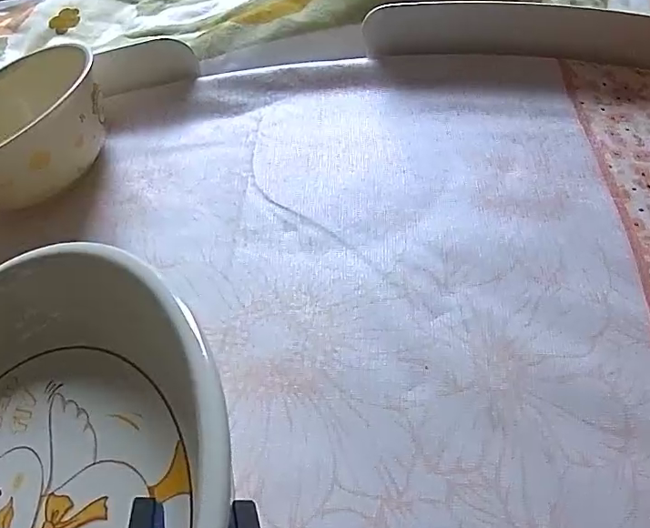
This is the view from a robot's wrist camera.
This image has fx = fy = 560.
The worktop at (415, 320) — depth? Answer in a sentence. -> Looking through the camera, the worktop at (415, 320) is about 8.2 inches away.
Which one is more in the foreground, the surface at (305, 299) or the surface at (71, 289)? Answer in a sentence. -> Weighing the surface at (305, 299) against the surface at (71, 289) for camera distance, the nearer is the surface at (71, 289).
How far apart, point to point, are the worktop at (415, 320) and the surface at (36, 190)? Answer in a sentence. -> A string stretched from the worktop at (415, 320) to the surface at (36, 190) would measure 8.0 inches.
Is the surface at (575, 490) nearer to the point the photo was taken from than the surface at (498, 9)? Answer yes or no. -> yes
